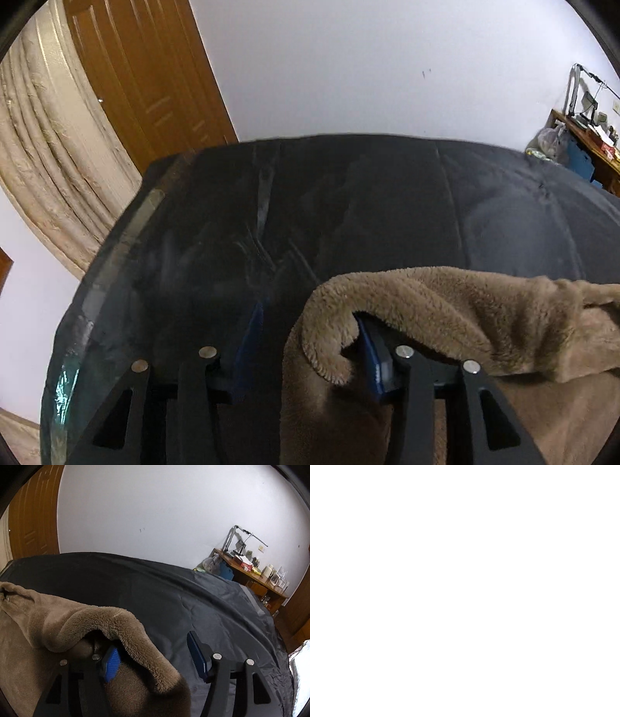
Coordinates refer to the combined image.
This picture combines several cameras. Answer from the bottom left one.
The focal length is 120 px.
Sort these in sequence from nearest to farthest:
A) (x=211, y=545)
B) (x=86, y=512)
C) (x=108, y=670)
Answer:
(x=108, y=670) → (x=86, y=512) → (x=211, y=545)

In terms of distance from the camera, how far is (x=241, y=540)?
1251 mm

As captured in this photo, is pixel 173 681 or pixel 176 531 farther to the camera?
pixel 176 531

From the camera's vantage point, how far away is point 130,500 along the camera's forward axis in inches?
38.15

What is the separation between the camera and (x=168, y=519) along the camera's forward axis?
116.6 cm

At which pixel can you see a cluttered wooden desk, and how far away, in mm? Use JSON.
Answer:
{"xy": [252, 573], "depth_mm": 1125}

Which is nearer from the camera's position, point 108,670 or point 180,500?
point 108,670

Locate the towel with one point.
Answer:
[58,619]

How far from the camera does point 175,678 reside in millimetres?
68

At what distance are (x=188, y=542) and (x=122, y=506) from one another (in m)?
0.930

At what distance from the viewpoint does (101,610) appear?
8.8 centimetres

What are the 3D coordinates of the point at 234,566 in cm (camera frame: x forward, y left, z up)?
(105.9, -83.5, 36.3)

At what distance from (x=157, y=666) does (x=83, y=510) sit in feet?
5.534

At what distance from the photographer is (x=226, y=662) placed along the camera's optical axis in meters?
0.064

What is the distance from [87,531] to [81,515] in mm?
247

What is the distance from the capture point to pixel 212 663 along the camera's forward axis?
2.71 inches

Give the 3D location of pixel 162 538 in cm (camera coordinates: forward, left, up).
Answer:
(132.9, -7.4, 75.2)

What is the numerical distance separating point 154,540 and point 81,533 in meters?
0.970

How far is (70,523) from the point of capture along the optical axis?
1.013 m

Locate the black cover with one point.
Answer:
(194, 600)
